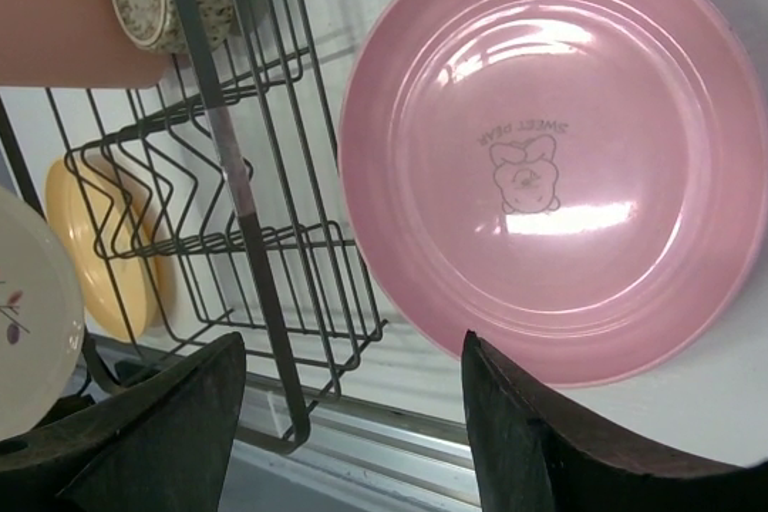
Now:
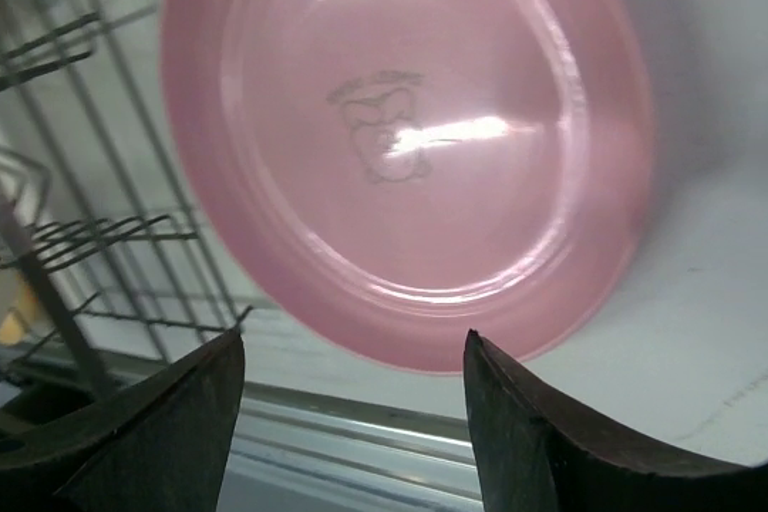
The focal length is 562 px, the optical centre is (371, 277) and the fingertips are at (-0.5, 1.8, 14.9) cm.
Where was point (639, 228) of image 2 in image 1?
[748, 266]
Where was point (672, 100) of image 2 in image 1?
out of view
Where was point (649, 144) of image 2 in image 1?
[766, 191]
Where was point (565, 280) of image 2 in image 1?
[670, 310]
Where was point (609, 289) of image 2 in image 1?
[712, 319]
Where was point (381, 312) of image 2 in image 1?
[492, 328]
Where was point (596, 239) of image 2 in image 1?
[703, 276]
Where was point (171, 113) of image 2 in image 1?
[343, 140]
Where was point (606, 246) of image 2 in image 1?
[713, 283]
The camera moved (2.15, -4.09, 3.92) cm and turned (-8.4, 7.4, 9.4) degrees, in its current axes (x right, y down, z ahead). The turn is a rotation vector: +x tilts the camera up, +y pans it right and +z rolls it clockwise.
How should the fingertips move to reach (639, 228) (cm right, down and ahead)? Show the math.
In image 1: (748, 266)
Lens distortion: small
With the camera's turn undone = (748, 266) rotated by (8.4, -7.4, -9.4) degrees = (644, 134)
Shift in y = 134 - 228 = -94 px
Pixels from centre = 134 - 277 = -143 px
Depth = (focal length * move down - pixels from centre * move ahead) / shift = (562 * (-4.09) - (-143) * 3.92) / (-94) = (-2298.58 - (-560.56)) / (-94) = -1738.02 / (-94) = 18.5 cm
Right of the camera = (x - centre x) * depth / focal length = (639 - 371) * 18.5 / 562 = 8.8 cm
Down from the camera = (y - centre y) * depth / focal length = (228 - 277) * 18.5 / 562 = -1.6 cm
Offset = (right, down, depth) - fingertips = (8.8, -1.6, 18.5) - (-0.5, 1.8, 14.9) = (9.3, -3.4, 3.6) cm
If I closed now, would that point be between the fingertips? no
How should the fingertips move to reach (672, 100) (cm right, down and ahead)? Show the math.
In image 1: out of view, so can't triangulate
Depth ~ 16.8 cm
Right of the camera = (x - centre x) * depth / focal length = (672 - 371) * 16.8 / 562 = 9.0 cm
Down from the camera = (y - centre y) * depth / focal length = (100 - 277) * 16.8 / 562 = -5.3 cm
Offset = (right, down, depth) - fingertips = (9.0, -5.3, 16.8) - (-0.5, 1.8, 14.9) = (9.5, -7.1, 1.9) cm
If I closed now, would that point be between the fingertips? no
